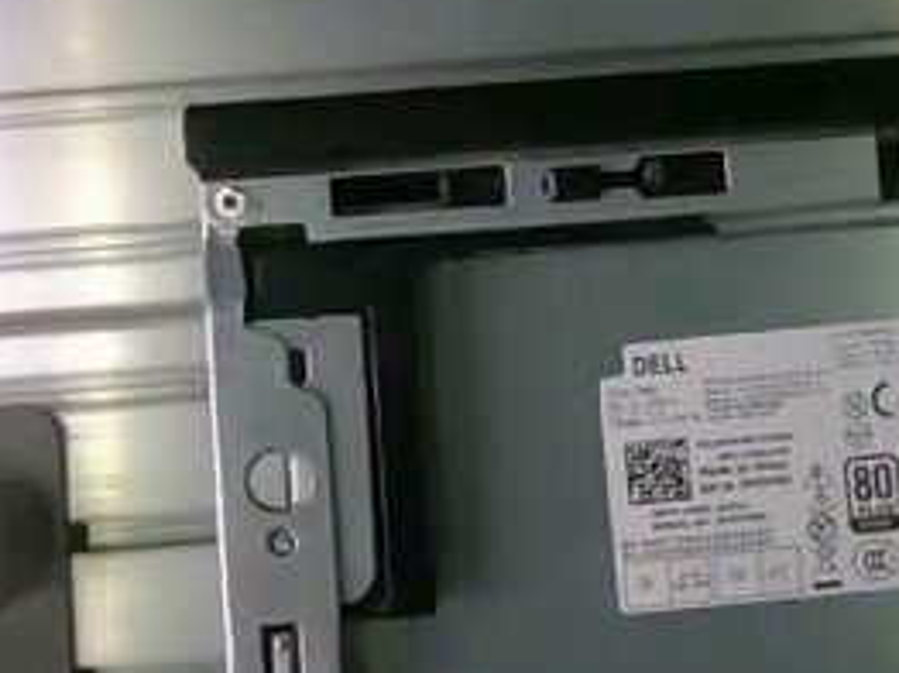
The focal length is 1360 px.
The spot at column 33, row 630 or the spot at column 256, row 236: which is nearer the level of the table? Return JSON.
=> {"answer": "spot at column 33, row 630"}
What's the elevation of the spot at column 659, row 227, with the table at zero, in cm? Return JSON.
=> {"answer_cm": 16.3}
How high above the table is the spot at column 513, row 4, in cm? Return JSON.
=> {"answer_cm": 0.0}
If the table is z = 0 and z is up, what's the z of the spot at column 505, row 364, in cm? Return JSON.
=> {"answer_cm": 15.8}
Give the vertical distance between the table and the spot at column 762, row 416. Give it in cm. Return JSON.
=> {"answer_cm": 15.8}
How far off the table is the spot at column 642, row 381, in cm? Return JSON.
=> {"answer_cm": 15.8}
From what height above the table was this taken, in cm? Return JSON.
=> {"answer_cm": 37.5}
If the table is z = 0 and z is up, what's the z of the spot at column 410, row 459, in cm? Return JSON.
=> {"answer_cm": 16.8}
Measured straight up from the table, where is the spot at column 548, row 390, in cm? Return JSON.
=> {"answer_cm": 15.8}
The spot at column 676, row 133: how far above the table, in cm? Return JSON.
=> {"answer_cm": 16.9}
